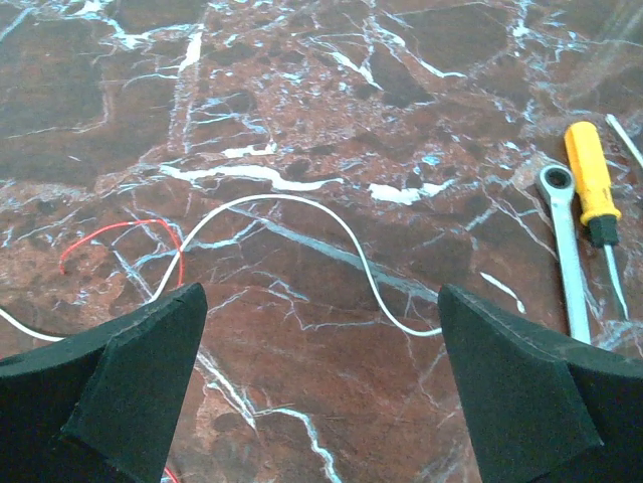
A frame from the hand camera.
Input: Along the viewing direction, how far away is point <374, 301>? In millimeters, please. Just the number.
Output: 225
Input: What's farther from the viewpoint: point <46, 167> or point <219, 352>?
Output: point <46, 167>
Input: How far does point <491, 41> lie from the point of view of this shot? In millimeters, please. Just the number.
Output: 308
Input: Point <237, 464> vs point <157, 296>, which is nearer the lens?
Output: point <237, 464>
